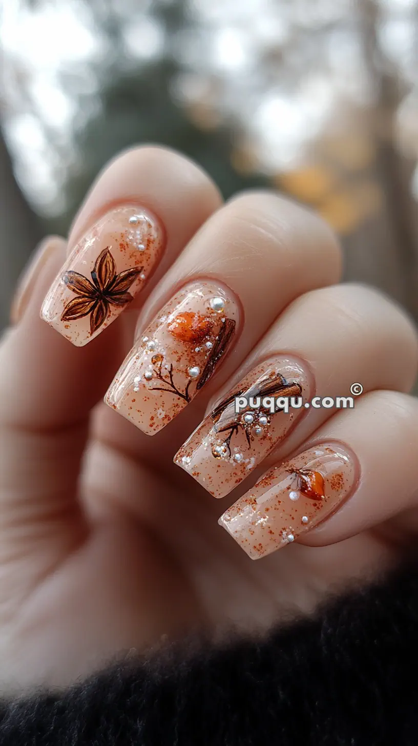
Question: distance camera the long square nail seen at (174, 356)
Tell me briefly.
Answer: Around 9.5 centimeters.

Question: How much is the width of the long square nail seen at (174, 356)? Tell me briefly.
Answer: I'd say 1.2 centimeters.

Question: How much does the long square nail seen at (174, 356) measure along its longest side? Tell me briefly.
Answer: About 2.4 centimeters.

